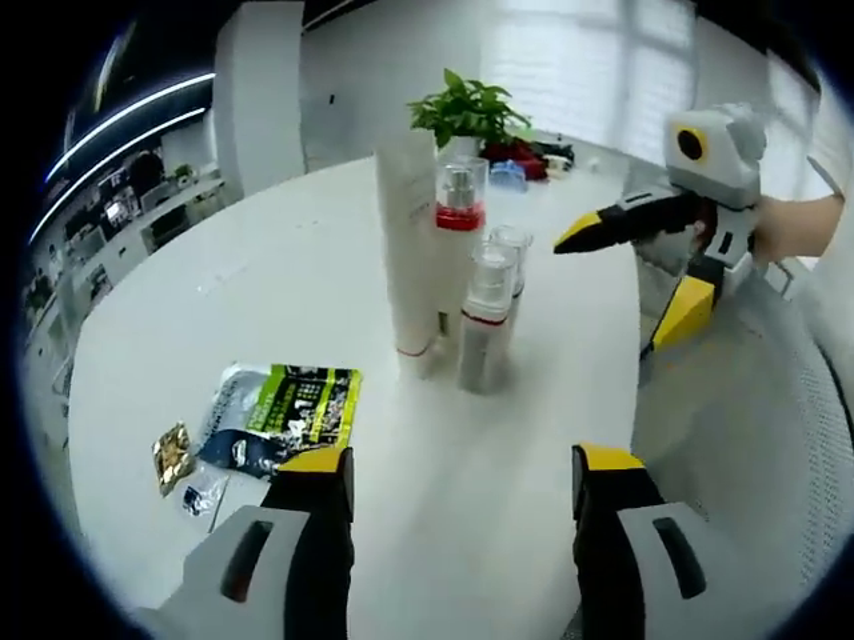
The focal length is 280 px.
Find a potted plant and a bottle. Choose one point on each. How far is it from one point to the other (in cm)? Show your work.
Potted plant: pixel (470, 116), depth ≈ 68.0 cm
Bottle: pixel (485, 312), depth ≈ 17.3 cm
Difference across the image ≈ 63.3 cm
Depth difference = 68.0 − 17.3 = 50.7 cm
Straight-line distance = √(difference across the image² + depth difference²) = √(63.3² + 50.7²) = 81.1 cm
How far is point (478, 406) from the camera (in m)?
0.224
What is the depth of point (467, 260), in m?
0.208
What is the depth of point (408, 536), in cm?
14.5
